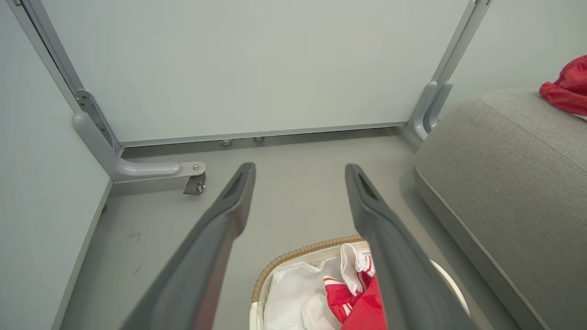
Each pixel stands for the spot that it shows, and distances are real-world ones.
### Determine the distance from the spot at (404, 119) to the spot at (269, 124).
Approximately 19.3 inches.

### Find the distance between the spot at (516, 73) and the camera.
Approximately 30.3 inches.

### What's the camera's distance to the spot at (438, 103)?
Approximately 30.4 inches.

### What is the distance between the camera and the spot at (196, 152)?
Approximately 28.1 inches.

### From where this photo was taken, how far away is the spot at (404, 119)?
Approximately 31.5 inches.

